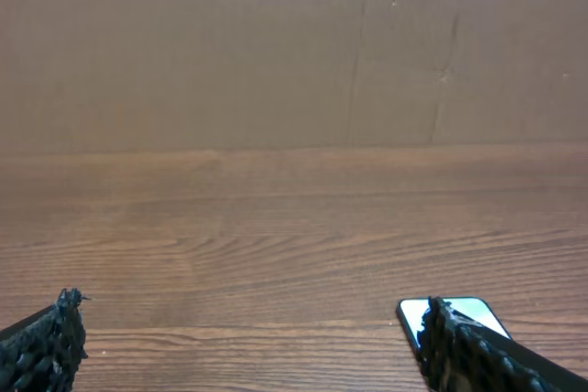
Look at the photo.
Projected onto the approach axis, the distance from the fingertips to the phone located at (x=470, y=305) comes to 6.3 inches.
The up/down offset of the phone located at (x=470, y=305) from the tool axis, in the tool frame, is 5.8 inches down.
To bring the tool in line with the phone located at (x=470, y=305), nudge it right.
